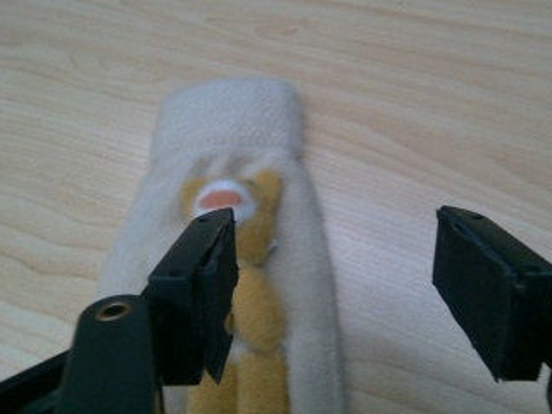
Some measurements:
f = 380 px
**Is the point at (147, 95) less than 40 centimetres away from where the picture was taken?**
yes

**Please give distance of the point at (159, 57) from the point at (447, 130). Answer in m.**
0.181 metres

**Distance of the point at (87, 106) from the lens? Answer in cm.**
23.0 centimetres

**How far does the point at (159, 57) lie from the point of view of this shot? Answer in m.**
0.245 metres

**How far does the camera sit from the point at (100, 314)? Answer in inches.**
2.6 inches

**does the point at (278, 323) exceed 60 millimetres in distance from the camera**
yes

